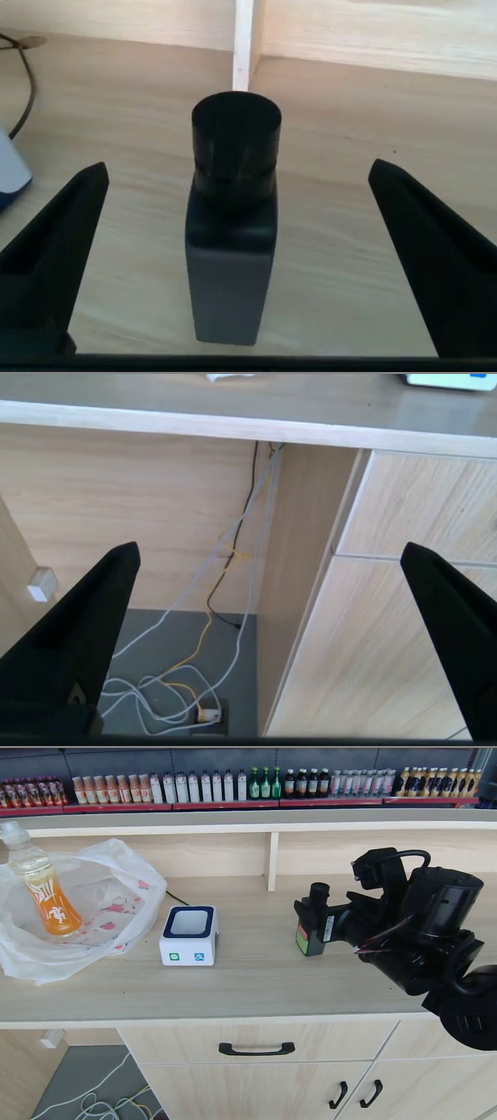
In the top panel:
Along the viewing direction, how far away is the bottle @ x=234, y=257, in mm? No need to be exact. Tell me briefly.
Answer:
Somewhere near 123 mm.
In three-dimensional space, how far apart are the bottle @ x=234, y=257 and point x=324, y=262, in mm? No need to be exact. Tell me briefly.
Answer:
Straight line: 135 mm.
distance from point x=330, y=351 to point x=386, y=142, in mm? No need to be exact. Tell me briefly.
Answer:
Roughly 206 mm in a straight line.
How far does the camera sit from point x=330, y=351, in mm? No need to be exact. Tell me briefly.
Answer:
The depth is 200 mm.
